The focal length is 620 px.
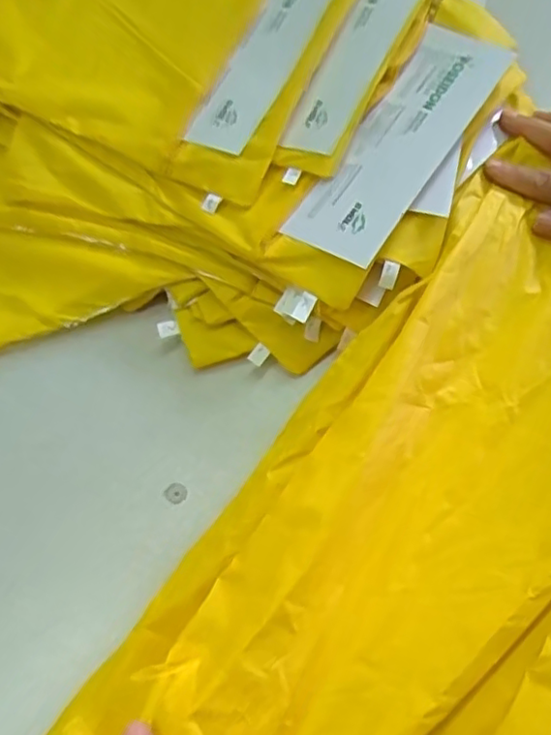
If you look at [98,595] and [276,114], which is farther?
[276,114]

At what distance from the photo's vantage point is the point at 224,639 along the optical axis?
306 mm

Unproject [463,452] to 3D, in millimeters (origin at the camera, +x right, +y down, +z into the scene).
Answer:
(122, 56, 383)

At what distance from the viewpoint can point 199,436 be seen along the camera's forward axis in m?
0.43

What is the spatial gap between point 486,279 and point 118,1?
35.8 centimetres

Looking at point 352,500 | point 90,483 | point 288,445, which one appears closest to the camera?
point 352,500

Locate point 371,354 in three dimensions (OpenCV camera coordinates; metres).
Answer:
(0.064, -0.006, 0.404)

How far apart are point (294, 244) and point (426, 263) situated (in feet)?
0.29

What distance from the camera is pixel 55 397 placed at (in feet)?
1.51

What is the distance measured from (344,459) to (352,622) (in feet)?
0.30

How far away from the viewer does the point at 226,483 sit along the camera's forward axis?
416 millimetres

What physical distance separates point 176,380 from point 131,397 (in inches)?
1.32

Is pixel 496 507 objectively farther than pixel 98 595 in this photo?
No

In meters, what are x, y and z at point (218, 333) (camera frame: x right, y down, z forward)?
(-0.036, -0.020, 0.448)

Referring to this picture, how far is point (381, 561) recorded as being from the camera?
34.8 centimetres

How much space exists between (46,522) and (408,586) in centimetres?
24.4

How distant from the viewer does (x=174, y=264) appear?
0.46 metres

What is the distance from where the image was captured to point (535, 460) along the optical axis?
14.77 inches

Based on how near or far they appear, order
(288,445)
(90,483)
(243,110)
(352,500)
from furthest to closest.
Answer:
1. (243,110)
2. (90,483)
3. (288,445)
4. (352,500)

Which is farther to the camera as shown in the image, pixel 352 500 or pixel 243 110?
pixel 243 110

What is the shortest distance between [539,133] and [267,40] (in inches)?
8.34

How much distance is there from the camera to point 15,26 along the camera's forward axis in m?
0.55

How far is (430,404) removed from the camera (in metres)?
0.40
